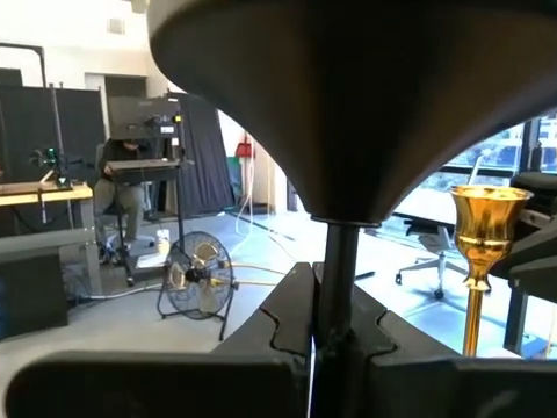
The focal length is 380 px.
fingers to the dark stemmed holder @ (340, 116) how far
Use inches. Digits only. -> 2.3
